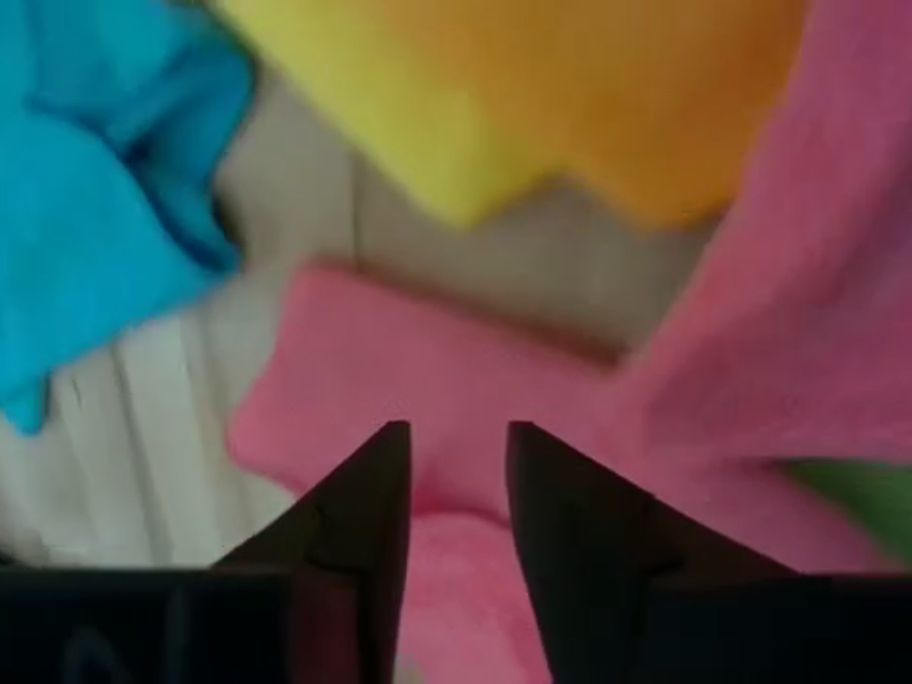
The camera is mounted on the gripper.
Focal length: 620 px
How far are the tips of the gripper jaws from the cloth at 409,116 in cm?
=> Estimated at 8.7 centimeters.
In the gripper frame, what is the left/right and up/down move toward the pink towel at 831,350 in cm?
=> Roughly 7.9 centimeters to the right and 1.1 centimeters up.
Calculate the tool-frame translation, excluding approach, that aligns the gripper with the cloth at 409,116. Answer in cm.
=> To line the gripper up with the cloth at 409,116 in its own frame, it should move 1.1 centimeters to the left and 5.7 centimeters up.
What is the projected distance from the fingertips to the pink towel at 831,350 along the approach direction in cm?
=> 2.5 centimeters forward.
